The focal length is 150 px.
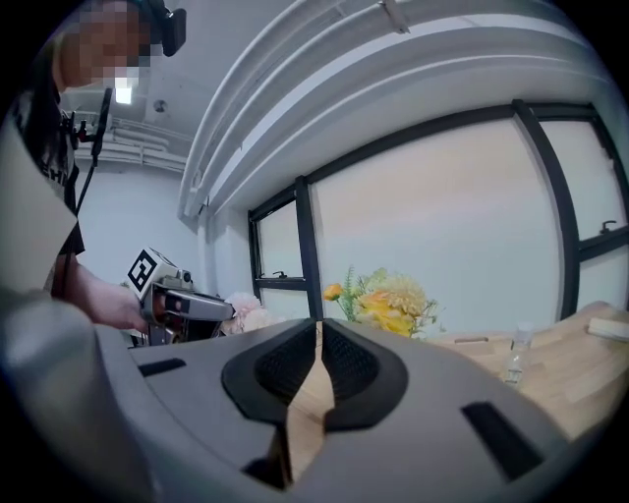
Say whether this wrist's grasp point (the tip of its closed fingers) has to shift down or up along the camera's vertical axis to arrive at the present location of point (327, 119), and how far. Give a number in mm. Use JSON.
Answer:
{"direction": "up", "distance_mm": 806}

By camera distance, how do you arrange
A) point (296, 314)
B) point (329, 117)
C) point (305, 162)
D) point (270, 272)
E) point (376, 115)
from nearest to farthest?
point (376, 115), point (329, 117), point (305, 162), point (296, 314), point (270, 272)

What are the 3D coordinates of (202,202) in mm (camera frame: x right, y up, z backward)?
(-1519, 593, -1658)

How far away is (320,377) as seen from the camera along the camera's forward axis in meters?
0.351

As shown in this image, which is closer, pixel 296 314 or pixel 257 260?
pixel 296 314

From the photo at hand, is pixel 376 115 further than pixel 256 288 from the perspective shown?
No

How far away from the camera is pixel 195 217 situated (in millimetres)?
2090

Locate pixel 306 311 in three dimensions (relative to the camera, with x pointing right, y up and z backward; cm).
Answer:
(-9.1, -56.5, -123.0)

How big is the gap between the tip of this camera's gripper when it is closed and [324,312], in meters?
1.128

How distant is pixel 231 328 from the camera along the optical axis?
17.4cm

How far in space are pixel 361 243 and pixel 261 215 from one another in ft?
3.942

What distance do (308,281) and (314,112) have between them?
3.978 ft

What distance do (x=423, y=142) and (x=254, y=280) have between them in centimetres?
203.0

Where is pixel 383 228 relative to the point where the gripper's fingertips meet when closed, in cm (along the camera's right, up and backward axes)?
(42.0, 16.9, -75.8)

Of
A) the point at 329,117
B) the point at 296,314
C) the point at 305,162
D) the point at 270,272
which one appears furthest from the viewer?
the point at 270,272

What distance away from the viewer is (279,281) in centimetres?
143.6

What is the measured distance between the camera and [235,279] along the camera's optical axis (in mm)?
1578

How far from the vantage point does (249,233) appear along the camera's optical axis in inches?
69.33

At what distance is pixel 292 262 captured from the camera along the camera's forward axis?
4.424 feet

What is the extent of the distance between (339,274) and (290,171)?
90.6 cm

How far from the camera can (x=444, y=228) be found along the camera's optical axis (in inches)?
25.41

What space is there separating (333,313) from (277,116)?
4.851 ft

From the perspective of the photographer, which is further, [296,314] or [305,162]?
[296,314]

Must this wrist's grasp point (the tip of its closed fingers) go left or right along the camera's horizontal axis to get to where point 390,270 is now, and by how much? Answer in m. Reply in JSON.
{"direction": "right", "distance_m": 0.453}

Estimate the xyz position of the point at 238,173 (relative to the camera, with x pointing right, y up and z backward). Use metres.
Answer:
(-0.802, 0.757, -1.328)

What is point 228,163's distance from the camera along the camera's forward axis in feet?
3.828

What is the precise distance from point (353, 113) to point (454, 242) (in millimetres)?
856
